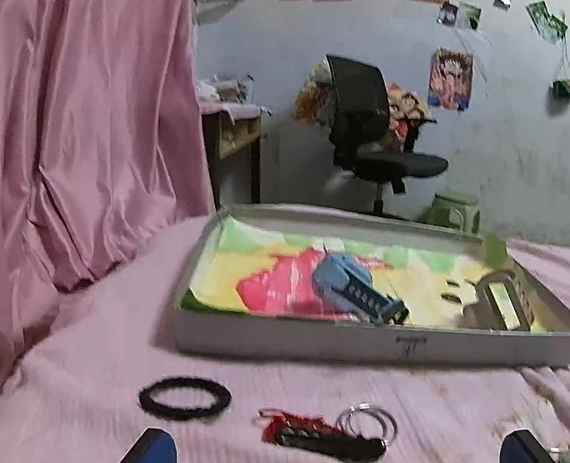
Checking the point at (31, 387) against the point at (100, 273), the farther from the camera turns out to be the point at (100, 273).
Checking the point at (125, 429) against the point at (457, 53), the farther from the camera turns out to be the point at (457, 53).
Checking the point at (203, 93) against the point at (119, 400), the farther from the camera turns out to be the point at (203, 93).
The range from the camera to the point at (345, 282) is twenty-eight centimetres.
